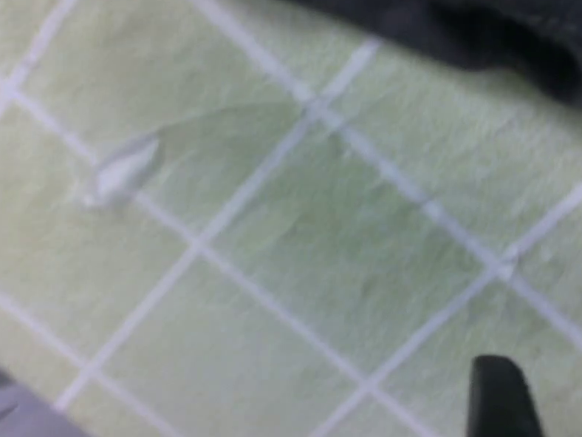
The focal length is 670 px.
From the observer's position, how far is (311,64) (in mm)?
129

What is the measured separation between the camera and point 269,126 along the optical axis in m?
0.134

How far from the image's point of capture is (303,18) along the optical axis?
0.414ft

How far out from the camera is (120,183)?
0.475 feet

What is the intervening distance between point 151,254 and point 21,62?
0.045 m

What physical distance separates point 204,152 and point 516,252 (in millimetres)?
66

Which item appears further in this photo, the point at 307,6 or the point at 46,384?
the point at 46,384

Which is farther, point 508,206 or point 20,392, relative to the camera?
point 20,392

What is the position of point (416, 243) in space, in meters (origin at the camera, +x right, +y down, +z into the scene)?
(0.025, 0.005, 0.135)

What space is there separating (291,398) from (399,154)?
0.061 meters

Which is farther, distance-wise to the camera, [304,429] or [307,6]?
[304,429]

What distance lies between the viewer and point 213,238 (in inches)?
5.67

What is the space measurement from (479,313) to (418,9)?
0.062 m

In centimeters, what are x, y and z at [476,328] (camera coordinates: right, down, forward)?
(3.9, 2.3, 13.7)

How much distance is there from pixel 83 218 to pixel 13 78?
0.101 ft

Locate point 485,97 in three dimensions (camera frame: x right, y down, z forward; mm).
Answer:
(36, -23, 123)

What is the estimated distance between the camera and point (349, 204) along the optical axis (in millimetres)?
135

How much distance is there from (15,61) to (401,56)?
7.6 centimetres

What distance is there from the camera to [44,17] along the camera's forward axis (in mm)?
138

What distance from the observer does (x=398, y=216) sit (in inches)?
5.27

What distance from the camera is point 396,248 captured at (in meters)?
0.136
